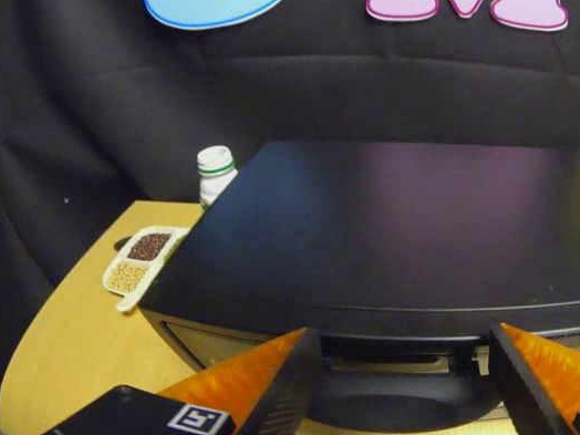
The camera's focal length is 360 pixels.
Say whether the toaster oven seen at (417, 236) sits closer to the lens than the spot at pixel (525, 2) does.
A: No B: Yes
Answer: B
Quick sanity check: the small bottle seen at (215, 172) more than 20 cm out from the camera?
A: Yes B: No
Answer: A
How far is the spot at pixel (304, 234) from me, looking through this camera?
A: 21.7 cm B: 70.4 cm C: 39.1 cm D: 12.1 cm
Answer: A
